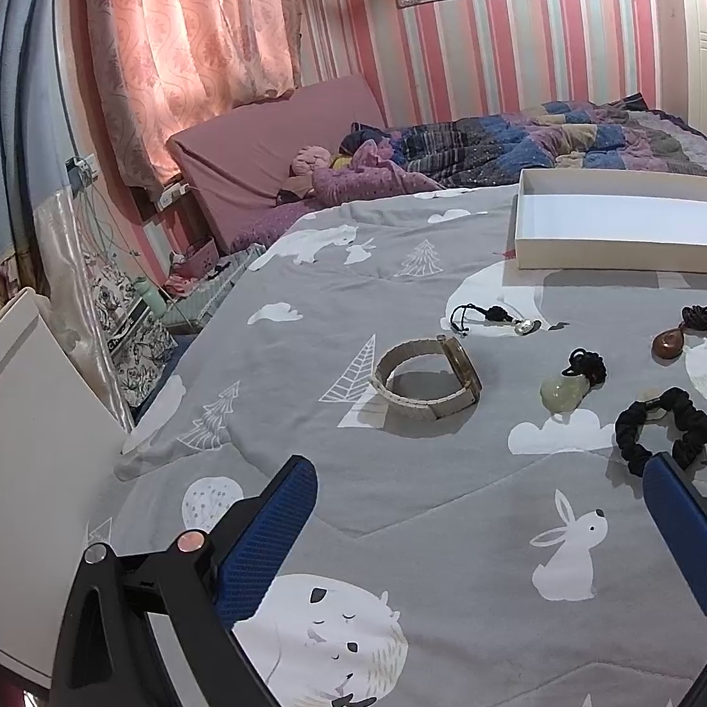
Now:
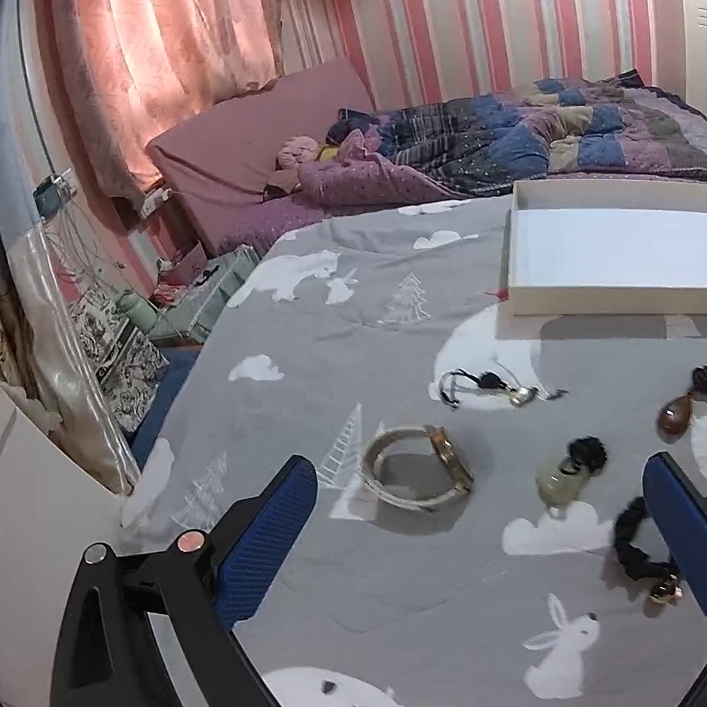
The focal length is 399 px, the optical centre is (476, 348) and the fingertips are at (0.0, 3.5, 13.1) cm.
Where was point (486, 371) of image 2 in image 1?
[494, 305]
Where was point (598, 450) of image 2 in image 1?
[598, 364]
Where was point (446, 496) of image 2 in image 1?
[456, 394]
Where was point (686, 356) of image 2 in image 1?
[677, 301]
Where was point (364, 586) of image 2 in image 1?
[368, 487]
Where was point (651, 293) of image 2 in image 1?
[644, 247]
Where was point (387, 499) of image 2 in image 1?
[398, 401]
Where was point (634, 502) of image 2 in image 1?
[635, 405]
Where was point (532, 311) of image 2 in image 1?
[536, 265]
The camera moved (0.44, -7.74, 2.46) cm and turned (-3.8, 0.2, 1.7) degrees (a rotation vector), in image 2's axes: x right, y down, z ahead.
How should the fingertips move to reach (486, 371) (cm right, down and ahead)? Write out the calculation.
In image 1: (494, 305)
Lens distortion: small
Without the rotation = (494, 305) rotated by (3.8, -0.2, -1.7) degrees = (491, 278)
Disparity in y = 278 - 371 = -93 px
Pixels from centre = 278 - 348 = -70 px
Depth = (focal length · move down - pixels from centre · move ahead) / disparity = (399 · (-7.74) - (-70) · 2.46) / (-93) = (-3088.26 - (-172.2)) / (-93) = -2916.06 / (-93) = 31.4 cm
Right of the camera = (x - centre x) · depth / focal length = (486 - 476) · 31.4 / 399 = 0.8 cm
Down from the camera = (y - centre y) · depth / focal length = (371 - 348) · 31.4 / 399 = 1.8 cm
Offset = (right, down, depth) - fingertips = (0.8, 1.8, 31.4) - (0.0, 3.5, 13.1) = (0.8, -1.7, 18.3) cm
Would closing now pinch that exact spot? no
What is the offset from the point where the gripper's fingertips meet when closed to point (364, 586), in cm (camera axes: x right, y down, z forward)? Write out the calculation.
In image 1: (368, 487)
Lens distortion: too large to triangulate
Estimated depth ≈ 21.1 cm
Right of the camera ≈ -7.1 cm
Down from the camera ≈ 15.0 cm
Offset = (right, down, depth) - fingertips = (-7.1, 15.0, 21.1) - (0.0, 3.5, 13.1) = (-7.1, 11.5, 8.0) cm
Would closing now pinch that exact spot? no
